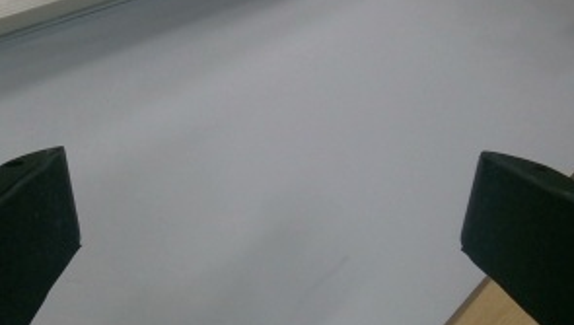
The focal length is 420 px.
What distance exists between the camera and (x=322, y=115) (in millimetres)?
235

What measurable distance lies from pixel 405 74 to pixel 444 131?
4.7 centimetres

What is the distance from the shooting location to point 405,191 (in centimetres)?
21.5

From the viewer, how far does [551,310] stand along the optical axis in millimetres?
79

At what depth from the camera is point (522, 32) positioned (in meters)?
0.332

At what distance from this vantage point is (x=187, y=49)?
0.247m

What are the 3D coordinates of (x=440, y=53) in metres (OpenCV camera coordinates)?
(0.101, -0.072, 0.295)

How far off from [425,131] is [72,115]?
0.188 m

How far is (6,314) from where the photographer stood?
0.214ft

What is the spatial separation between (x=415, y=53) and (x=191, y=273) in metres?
0.210

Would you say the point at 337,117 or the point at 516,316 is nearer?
the point at 516,316

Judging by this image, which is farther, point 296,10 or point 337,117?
point 296,10

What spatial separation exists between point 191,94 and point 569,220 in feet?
0.605

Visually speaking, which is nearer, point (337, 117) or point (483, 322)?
point (483, 322)

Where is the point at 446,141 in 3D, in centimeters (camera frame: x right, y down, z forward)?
(8.7, -1.2, 24.4)

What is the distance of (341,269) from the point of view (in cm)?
18.0

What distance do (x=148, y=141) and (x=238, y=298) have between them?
0.088 m

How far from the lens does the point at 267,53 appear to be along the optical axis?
259mm

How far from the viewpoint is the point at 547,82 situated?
0.982ft

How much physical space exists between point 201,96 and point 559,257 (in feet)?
0.597

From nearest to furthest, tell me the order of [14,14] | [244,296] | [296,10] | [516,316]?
1. [244,296]
2. [516,316]
3. [14,14]
4. [296,10]

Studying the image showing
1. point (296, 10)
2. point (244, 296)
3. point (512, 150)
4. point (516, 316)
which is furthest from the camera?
point (296, 10)

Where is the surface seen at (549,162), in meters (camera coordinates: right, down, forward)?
(0.145, 0.000, 0.252)
